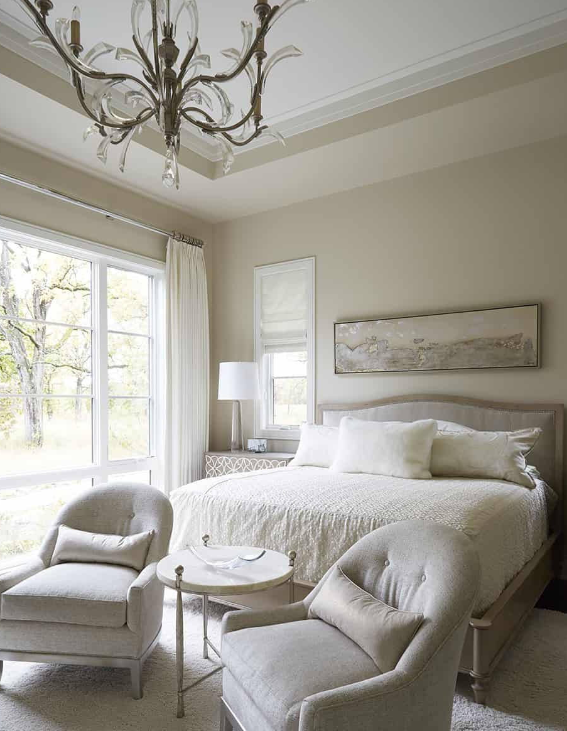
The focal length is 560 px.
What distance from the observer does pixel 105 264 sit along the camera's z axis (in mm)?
4667

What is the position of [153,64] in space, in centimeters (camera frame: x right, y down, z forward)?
(-62, -142, 267)

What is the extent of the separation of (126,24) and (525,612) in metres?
3.76

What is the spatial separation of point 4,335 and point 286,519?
2.50 metres

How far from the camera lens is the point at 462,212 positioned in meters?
4.38

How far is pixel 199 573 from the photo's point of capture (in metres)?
2.21

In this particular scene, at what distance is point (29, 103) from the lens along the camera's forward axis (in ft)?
10.9

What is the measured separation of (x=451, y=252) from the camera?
4.44 metres

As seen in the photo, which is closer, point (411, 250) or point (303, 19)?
point (303, 19)

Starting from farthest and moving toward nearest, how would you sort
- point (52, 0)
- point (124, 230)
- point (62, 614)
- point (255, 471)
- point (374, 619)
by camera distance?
1. point (124, 230)
2. point (255, 471)
3. point (52, 0)
4. point (62, 614)
5. point (374, 619)

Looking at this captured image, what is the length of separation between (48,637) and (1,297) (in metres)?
2.55

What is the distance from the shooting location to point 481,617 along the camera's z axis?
7.64 feet

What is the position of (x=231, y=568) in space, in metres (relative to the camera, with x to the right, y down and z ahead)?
(-0.21, 0.83, 2.28)

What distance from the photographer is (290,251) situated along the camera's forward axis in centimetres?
526

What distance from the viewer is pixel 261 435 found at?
5361 mm

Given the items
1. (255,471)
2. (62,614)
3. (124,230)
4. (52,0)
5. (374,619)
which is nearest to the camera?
(374,619)

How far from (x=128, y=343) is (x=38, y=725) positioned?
10.8 ft

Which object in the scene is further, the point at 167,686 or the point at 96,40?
the point at 96,40

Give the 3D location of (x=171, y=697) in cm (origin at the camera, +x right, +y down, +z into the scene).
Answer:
(-46, 136, 227)

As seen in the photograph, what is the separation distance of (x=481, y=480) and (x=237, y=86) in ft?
9.61

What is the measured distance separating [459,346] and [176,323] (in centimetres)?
243

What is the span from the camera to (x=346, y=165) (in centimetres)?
438

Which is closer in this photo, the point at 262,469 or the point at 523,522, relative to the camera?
the point at 523,522
